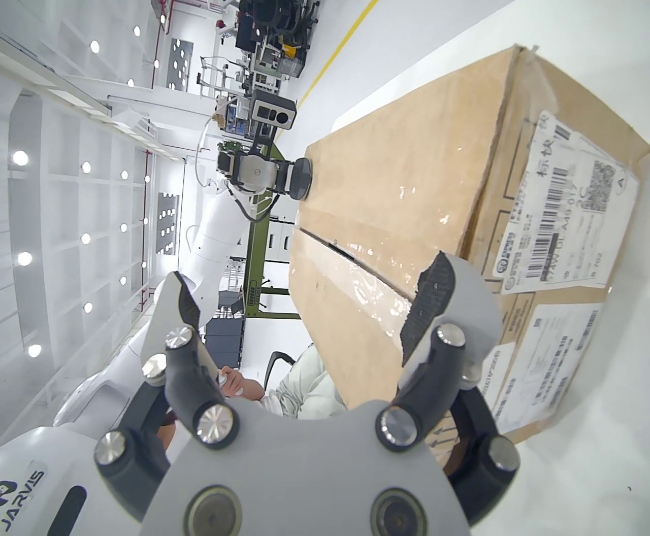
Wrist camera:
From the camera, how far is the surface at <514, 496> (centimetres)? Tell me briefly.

The depth of the surface at <514, 496> is 20.2cm.

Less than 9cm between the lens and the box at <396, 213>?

No

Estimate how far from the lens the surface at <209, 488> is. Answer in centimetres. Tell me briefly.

In this image, the depth of the surface at <209, 488> is roughly 4.4cm.

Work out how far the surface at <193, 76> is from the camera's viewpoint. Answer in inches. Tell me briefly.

Looking through the camera, the surface at <193, 76> is about 207.2in away.

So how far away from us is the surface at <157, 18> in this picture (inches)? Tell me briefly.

The depth of the surface at <157, 18> is 195.0in.

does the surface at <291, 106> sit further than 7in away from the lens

Yes

